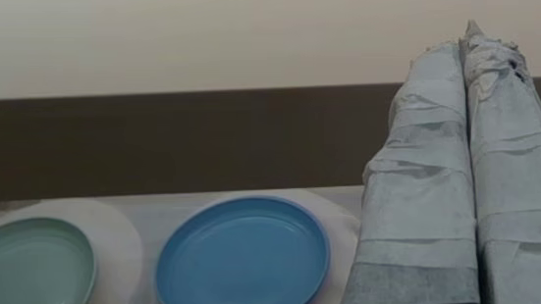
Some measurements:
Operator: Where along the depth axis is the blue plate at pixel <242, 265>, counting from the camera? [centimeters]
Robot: 77.3 cm
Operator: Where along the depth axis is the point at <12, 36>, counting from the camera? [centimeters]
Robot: 43.6 cm
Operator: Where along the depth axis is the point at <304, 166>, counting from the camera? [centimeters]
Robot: 40.9 cm
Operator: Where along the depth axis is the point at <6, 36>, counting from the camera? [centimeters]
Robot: 43.7 cm
